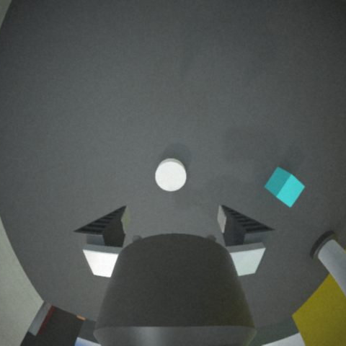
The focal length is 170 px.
| the cap approach depth from fingertips | 93 millimetres. |
| tool tip to the block | 172 millimetres. |
| the cap side-to-side offset from the jaws | Left 3 millimetres. |
